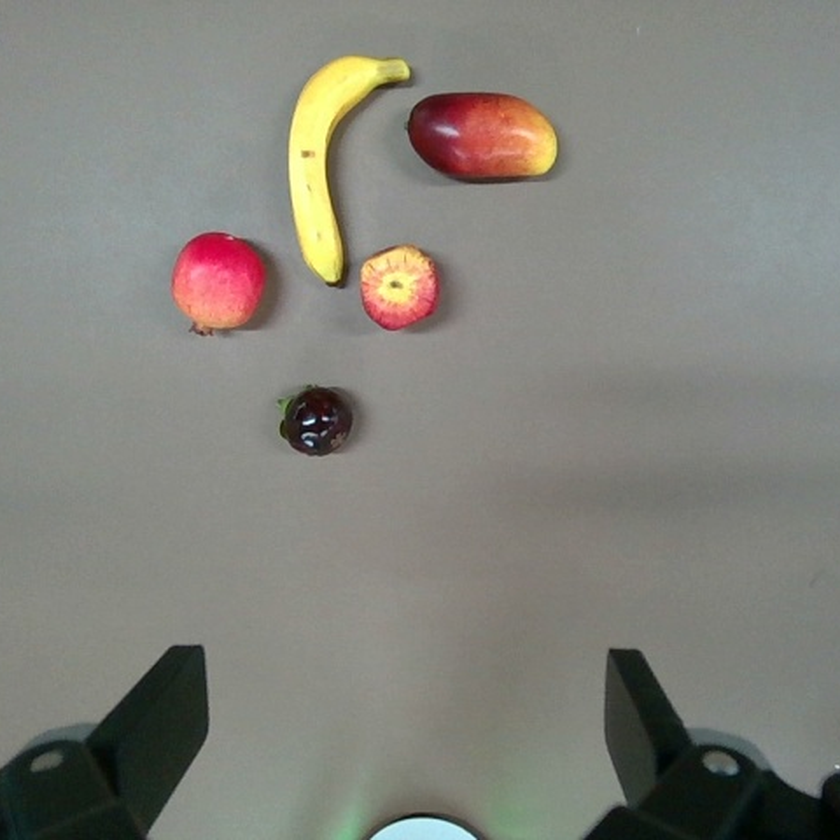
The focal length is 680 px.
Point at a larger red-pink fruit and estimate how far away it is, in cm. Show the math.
Position in the image: (219, 284)
Opposite edges: (201, 332), (233, 236)
Size in the image = sqrt((233 - 201)**2 + (332 - 236)**2) = 101 px
Physical size ~ 8.4 cm
Depth = focal length * physical size / size in the image = 680 * 8.4 / 101 = 56.6 cm
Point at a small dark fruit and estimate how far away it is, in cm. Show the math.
Position in the image: (315, 422)
Opposite edges: (280, 421), (352, 421)
Size in the image = 352 - 280 = 72 px
Physical size ~ 6.2 cm
Depth = focal length * physical size / size in the image = 680 * 6.2 / 72 = 58.6 cm
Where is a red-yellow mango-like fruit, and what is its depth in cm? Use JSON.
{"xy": [483, 135], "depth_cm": 53.3}
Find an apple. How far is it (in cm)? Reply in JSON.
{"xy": [398, 287], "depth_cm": 54.7}
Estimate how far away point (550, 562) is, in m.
0.658
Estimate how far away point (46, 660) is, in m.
0.682
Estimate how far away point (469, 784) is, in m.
0.706
